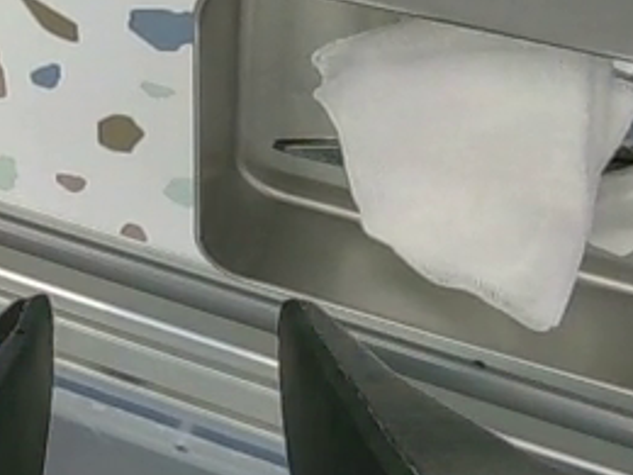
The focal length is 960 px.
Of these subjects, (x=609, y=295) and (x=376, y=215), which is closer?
(x=376, y=215)

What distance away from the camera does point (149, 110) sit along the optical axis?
24.0 centimetres

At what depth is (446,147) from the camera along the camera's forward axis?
194 millimetres

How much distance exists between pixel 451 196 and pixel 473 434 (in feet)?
0.375

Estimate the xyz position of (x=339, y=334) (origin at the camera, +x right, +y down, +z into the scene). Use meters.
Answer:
(0.003, 0.012, 0.126)

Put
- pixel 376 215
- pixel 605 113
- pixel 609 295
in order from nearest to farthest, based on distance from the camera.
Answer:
pixel 605 113 < pixel 376 215 < pixel 609 295

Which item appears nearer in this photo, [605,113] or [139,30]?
[605,113]

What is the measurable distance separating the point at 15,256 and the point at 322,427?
0.754ft

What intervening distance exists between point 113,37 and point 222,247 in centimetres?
5.7

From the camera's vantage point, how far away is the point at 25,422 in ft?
0.391

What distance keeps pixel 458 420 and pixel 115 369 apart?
266mm

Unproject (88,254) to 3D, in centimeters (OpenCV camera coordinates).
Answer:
(-7.3, 0.5, 30.0)

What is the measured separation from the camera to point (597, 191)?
0.201m

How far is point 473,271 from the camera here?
0.218 metres

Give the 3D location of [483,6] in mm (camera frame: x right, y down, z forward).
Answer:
(27, -38, 163)

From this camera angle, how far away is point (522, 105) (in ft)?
0.595

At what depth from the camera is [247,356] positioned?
0.316 meters

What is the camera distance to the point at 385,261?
24.0 cm

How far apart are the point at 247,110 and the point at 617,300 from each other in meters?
0.098

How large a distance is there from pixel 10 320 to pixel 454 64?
9.2 cm

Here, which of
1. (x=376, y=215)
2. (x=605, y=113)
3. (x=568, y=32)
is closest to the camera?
(x=568, y=32)

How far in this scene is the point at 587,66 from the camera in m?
0.173
